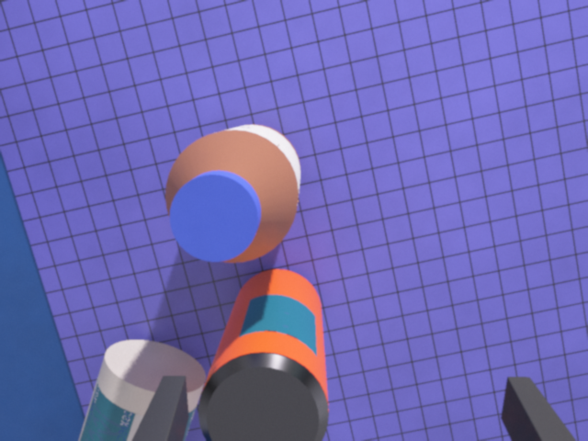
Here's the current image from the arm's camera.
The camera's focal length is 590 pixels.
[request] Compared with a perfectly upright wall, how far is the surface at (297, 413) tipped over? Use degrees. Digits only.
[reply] 90
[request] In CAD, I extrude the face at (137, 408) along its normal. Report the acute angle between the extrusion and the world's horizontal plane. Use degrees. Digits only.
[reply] 89
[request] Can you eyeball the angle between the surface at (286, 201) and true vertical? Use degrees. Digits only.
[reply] 25
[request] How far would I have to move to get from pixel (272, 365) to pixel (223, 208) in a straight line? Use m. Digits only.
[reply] 0.071
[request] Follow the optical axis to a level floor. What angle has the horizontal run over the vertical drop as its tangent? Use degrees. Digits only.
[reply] 11
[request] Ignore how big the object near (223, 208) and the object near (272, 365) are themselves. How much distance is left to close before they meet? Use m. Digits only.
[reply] 0.032
